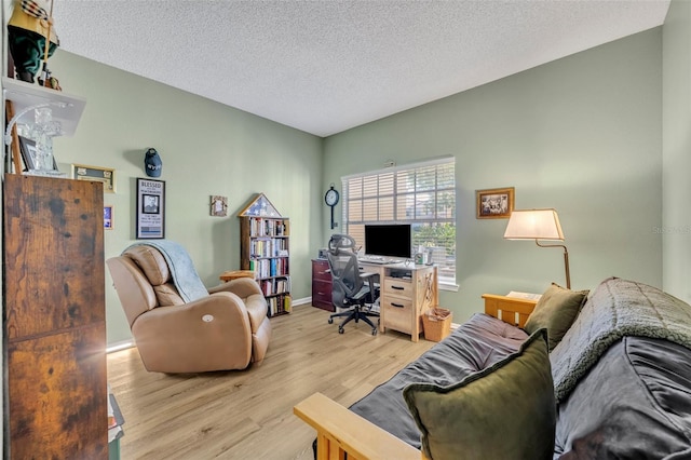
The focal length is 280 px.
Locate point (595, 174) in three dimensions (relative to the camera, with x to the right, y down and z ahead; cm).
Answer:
(216, -48, 242)

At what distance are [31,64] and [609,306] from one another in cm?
226

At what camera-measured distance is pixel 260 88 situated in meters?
3.10

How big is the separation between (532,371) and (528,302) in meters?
1.64

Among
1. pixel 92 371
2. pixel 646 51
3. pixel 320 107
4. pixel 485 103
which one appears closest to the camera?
pixel 92 371

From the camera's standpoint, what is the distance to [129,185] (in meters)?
2.84

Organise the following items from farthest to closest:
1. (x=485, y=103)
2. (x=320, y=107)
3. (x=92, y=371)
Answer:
(x=320, y=107)
(x=485, y=103)
(x=92, y=371)

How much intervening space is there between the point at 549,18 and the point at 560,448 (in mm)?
2675

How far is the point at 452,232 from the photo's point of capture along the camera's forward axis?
329 cm

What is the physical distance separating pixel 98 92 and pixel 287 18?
6.56 ft

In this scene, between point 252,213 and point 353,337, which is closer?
point 353,337

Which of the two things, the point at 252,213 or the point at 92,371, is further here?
the point at 252,213

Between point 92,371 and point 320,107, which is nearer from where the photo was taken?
point 92,371

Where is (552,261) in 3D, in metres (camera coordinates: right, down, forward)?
(1.93, 0.30, 2.62)

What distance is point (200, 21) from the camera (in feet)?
6.96

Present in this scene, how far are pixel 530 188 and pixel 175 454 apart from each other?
3.36 metres

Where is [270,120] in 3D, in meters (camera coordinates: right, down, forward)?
(-1.07, -1.57, 4.00)

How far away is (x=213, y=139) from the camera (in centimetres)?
345

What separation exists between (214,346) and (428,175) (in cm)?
292

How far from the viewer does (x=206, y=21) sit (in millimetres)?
2121

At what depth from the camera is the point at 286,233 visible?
402 centimetres

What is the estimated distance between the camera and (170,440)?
1526mm

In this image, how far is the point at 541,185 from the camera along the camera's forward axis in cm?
268
